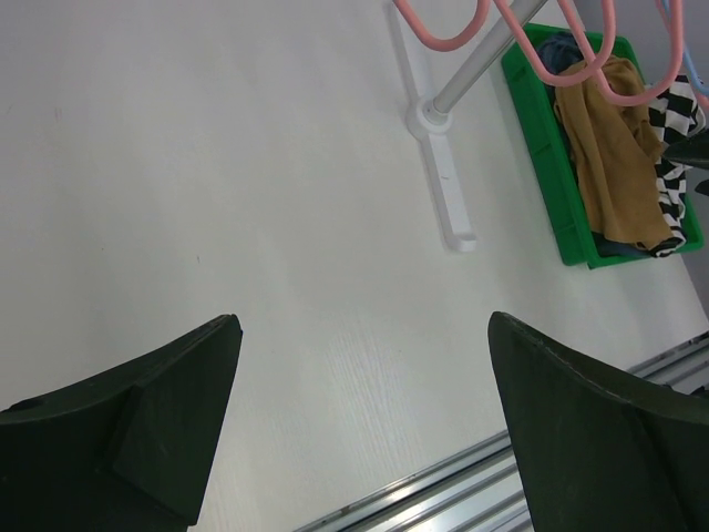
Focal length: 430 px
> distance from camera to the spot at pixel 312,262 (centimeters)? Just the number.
47.5
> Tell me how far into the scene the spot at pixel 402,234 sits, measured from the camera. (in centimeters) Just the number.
52.7
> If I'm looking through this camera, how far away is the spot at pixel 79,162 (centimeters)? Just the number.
41.3
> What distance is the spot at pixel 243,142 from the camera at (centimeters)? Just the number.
48.0
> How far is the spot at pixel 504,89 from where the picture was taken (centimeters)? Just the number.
66.1
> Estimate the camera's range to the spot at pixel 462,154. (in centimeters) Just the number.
59.5
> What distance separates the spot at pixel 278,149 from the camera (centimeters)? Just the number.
49.4
